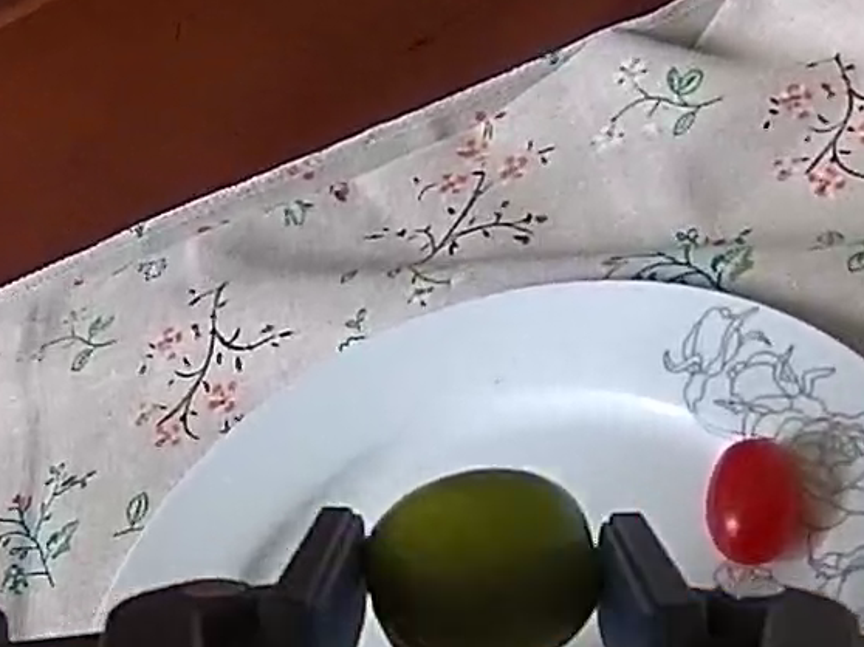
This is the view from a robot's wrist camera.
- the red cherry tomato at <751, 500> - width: 20 mm.
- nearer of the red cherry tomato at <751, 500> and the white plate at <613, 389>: The red cherry tomato.
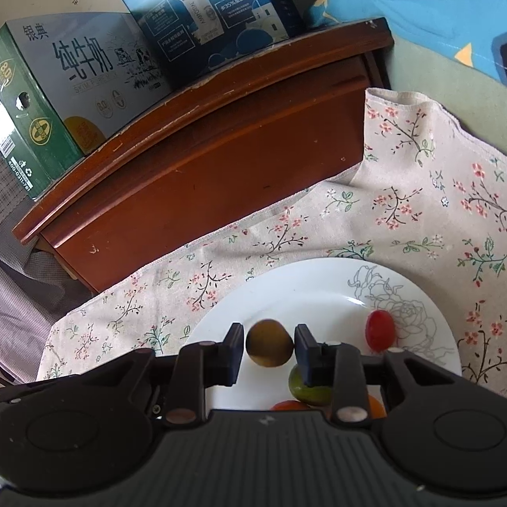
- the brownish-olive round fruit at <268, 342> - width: 22 mm.
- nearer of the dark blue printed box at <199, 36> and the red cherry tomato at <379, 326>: The red cherry tomato.
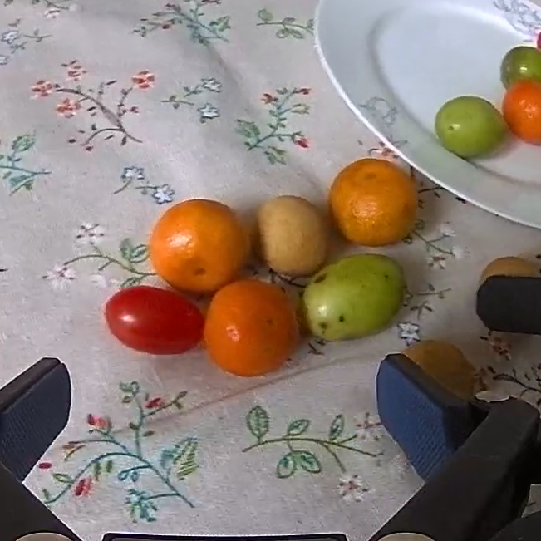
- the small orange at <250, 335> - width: 29 mm.
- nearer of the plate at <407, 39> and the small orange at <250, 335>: The small orange.
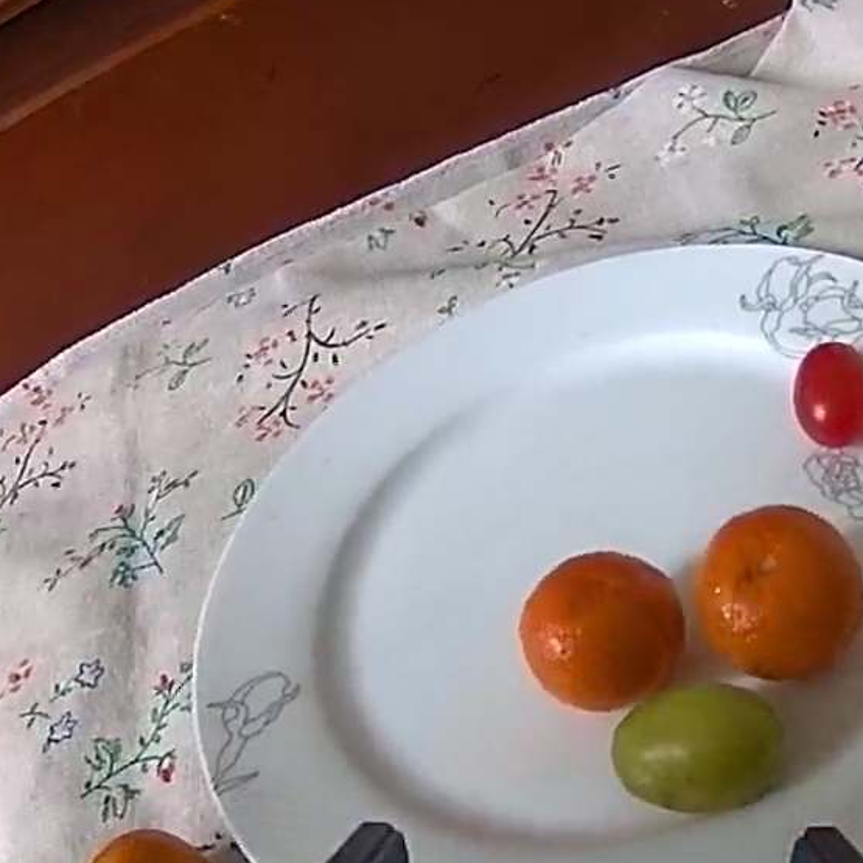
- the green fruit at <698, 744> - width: 32 mm.
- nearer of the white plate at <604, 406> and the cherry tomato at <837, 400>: The cherry tomato.
